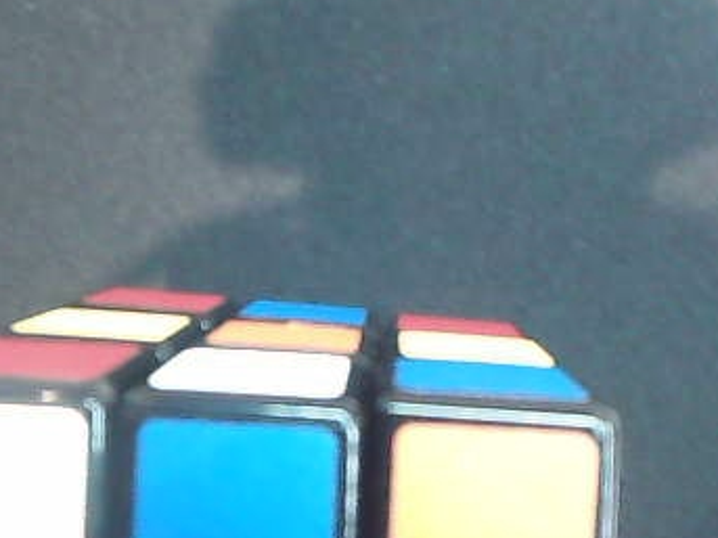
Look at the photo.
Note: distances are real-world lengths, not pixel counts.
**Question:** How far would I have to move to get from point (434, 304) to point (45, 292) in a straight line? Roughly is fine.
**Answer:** 6 centimetres

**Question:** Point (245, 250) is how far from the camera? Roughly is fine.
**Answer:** 15 centimetres

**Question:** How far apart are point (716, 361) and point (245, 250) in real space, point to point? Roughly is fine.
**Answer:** 8 centimetres

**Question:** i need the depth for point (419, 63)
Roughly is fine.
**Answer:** 15 centimetres

